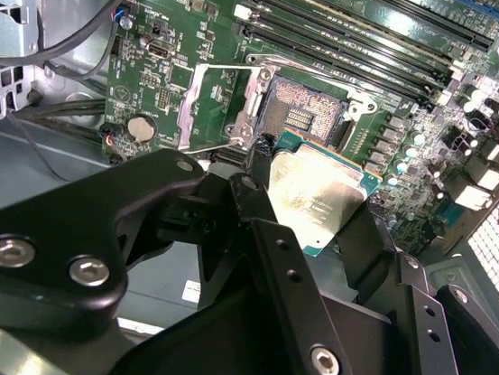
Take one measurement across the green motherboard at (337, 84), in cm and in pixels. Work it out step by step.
True size: about 28.3 cm
Endpoints: (124, 15), (492, 134)
Apparent size = sqrt((492 - 124)^2 + (134 - 15)^2) = 387 px
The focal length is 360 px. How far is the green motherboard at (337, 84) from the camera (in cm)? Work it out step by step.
Distance from the camera = focal length * true size / apparent size = 360 * 28.3 / 387 = 26.3 cm
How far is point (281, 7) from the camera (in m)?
0.230
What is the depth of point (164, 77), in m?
0.260
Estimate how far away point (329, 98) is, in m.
0.266
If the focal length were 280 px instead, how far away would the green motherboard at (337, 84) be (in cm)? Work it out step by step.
Distance from the camera = focal length * true size / apparent size = 280 * 28.3 / 387 = 20.5 cm
